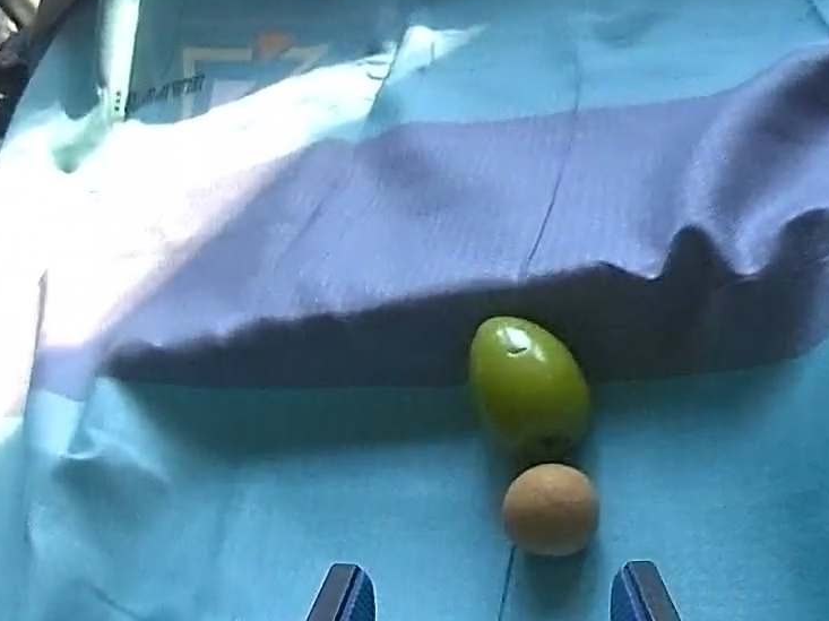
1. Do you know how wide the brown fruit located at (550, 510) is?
2.6 centimeters
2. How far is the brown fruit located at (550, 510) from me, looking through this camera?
Estimated at 18.3 centimeters.
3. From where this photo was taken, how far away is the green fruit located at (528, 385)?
19.6 centimeters from the camera.
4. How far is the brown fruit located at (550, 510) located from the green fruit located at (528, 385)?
Approximately 3.6 centimeters.
